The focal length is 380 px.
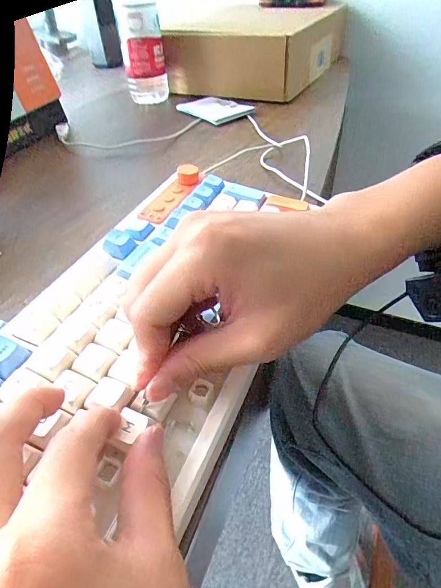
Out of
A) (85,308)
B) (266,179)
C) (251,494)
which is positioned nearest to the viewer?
(85,308)

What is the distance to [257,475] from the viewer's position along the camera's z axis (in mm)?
887

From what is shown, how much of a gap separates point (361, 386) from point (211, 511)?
59.7 cm

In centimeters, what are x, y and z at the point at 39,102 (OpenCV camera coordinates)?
(-24.4, -25.9, 51.3)

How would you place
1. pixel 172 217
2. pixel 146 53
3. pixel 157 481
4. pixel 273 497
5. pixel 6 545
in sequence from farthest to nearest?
pixel 273 497 > pixel 146 53 > pixel 172 217 > pixel 157 481 > pixel 6 545

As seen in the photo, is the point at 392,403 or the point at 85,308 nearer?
the point at 85,308

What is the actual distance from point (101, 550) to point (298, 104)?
0.66 metres

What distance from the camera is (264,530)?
31.69 inches

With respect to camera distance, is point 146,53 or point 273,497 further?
point 273,497

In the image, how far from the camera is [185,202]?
293mm

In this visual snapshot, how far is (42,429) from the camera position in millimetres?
165

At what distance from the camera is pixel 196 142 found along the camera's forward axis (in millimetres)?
493

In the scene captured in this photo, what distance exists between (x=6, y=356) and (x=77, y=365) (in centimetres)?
3.5

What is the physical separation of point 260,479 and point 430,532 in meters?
0.63

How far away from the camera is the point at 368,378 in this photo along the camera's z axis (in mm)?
420

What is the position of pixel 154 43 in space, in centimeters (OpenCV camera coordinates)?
(-9.6, -36.6, 55.7)

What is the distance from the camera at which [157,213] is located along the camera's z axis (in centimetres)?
29.3

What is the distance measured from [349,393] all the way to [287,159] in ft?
0.90

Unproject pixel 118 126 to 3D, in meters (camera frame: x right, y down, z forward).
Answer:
(-0.157, -0.260, 0.588)

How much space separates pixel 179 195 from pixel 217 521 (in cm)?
77.2

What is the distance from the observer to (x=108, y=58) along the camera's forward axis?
2.696 feet

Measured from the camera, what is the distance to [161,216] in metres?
0.29

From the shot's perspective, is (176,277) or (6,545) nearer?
(6,545)
